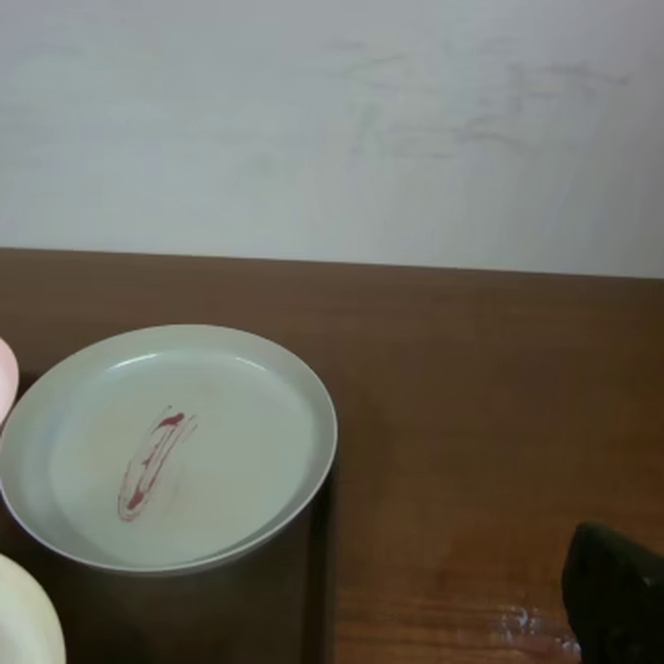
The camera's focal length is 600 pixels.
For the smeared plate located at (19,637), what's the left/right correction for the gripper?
left by 0.106 m
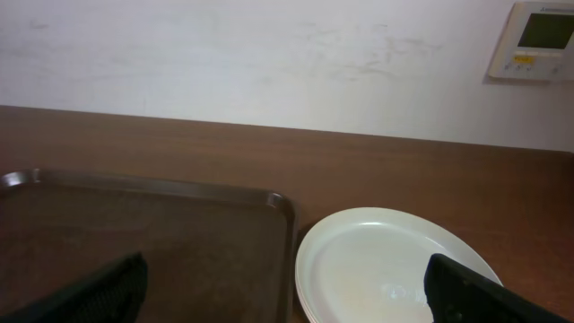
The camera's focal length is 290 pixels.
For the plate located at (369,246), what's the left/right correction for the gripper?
right by 0.096 m
